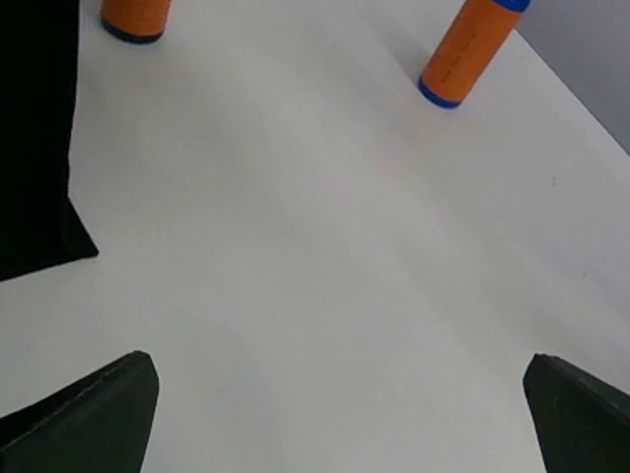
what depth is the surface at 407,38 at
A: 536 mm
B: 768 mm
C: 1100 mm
B: 768 mm
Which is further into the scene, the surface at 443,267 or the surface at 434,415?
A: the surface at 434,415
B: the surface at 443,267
B: the surface at 443,267
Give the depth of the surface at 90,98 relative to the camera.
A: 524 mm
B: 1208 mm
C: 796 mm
A: 524 mm
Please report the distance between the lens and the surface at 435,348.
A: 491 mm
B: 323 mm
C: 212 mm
A: 491 mm
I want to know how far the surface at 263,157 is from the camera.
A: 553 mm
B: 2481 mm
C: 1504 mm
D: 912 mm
A: 553 mm
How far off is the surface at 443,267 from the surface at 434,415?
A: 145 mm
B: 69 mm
A: 145 mm
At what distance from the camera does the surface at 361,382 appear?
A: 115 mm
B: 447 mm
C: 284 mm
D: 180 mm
B: 447 mm
